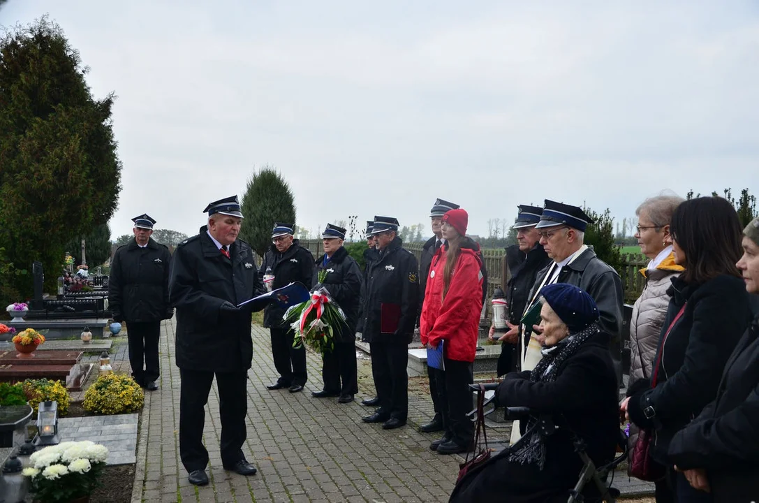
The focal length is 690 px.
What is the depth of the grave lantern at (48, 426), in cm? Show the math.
Edge pixels: (48, 400), (48, 445)
True span ≈ 38.2 cm
Span in pixels = 445 − 400 = 45 px
Depth = focal length × true span / span in pixels = 690 × 38.2 / 45 = 585.7 cm
